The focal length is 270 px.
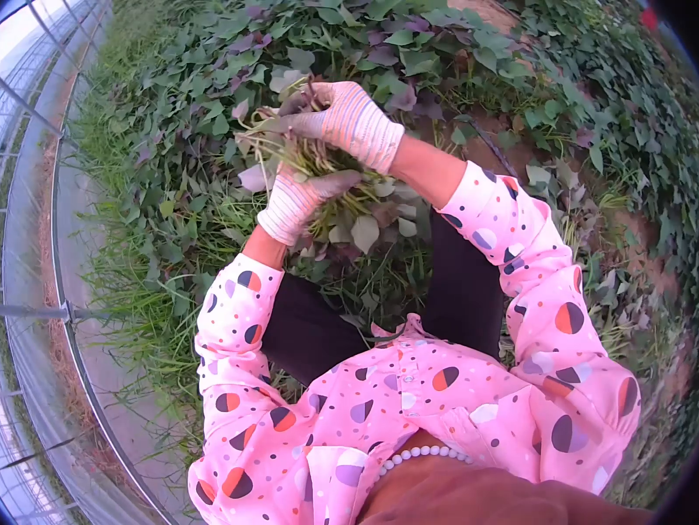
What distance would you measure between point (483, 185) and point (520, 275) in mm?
109

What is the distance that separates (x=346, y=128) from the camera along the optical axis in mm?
236

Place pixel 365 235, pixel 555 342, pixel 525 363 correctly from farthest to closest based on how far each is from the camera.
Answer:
pixel 365 235 > pixel 525 363 > pixel 555 342

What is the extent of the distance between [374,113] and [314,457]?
312 mm

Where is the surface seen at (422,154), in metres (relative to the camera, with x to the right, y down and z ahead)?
(0.075, -0.109, 0.252)

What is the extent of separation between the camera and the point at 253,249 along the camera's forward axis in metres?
0.320

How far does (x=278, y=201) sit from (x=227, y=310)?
154 millimetres

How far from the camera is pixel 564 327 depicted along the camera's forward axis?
0.182 metres

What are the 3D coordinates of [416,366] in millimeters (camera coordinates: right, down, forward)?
(82, 124, 301)

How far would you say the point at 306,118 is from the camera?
0.769 feet

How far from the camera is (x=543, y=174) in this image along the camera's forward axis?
0.656 m

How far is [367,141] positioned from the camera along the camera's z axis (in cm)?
24.1

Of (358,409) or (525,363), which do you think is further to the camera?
(358,409)

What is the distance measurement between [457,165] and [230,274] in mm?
304

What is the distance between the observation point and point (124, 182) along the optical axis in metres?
0.670

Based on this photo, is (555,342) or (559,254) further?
(559,254)

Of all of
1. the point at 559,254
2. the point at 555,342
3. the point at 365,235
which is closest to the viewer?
the point at 555,342

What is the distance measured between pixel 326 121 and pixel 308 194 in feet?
0.293

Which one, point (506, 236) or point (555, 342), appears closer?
point (555, 342)

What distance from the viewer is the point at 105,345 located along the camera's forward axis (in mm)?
515

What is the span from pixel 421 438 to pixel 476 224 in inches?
8.66

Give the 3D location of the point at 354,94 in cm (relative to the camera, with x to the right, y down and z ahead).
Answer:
(0.8, -16.8, 23.3)

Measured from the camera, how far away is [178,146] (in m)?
0.686
